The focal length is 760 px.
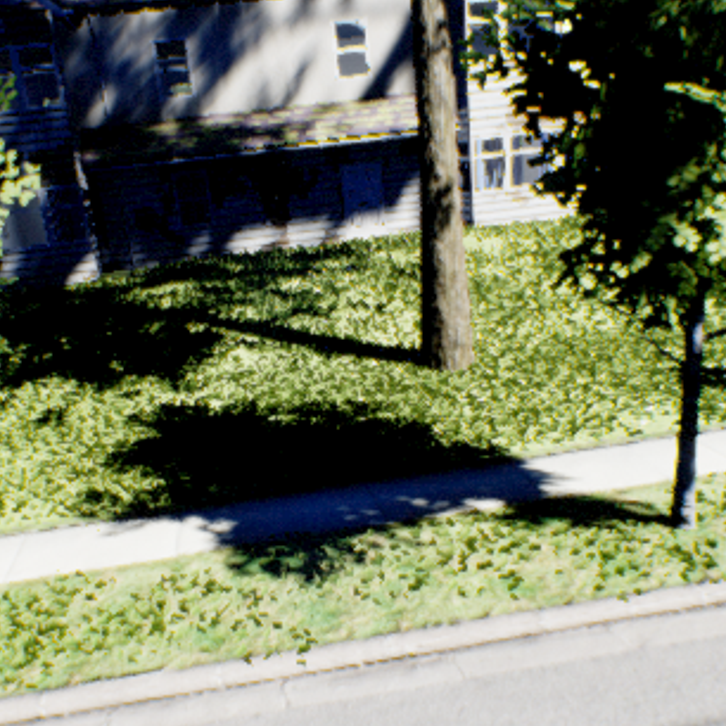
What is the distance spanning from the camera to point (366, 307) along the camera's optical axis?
1587cm

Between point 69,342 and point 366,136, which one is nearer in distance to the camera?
point 69,342

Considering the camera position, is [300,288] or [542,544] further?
[300,288]

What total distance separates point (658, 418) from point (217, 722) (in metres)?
7.38

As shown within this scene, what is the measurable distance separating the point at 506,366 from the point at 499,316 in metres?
2.61

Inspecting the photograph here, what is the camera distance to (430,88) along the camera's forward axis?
11734 millimetres

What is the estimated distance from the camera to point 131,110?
21201mm

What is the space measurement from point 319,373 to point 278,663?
7.31 metres

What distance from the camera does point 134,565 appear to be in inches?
293

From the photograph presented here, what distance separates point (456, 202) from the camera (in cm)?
1215

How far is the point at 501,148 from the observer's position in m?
22.4

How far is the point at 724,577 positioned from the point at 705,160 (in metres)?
3.42

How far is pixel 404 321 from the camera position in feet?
49.0

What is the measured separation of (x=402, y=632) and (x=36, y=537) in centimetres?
459

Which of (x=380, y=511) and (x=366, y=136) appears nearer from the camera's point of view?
(x=380, y=511)

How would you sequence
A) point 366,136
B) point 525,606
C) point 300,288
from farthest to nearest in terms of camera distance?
point 366,136 → point 300,288 → point 525,606

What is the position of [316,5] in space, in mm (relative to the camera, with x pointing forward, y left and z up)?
(21608, 1380, 9809)

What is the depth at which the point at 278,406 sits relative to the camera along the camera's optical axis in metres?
11.6

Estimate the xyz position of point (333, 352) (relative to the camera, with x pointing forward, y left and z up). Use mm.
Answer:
(13578, 577, 158)

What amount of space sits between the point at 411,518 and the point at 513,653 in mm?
2327

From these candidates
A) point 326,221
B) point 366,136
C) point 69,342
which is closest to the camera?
point 69,342

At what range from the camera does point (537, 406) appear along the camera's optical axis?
36.4ft

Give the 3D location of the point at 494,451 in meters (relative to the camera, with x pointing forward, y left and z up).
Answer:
(9.76, -1.63, -1.15)
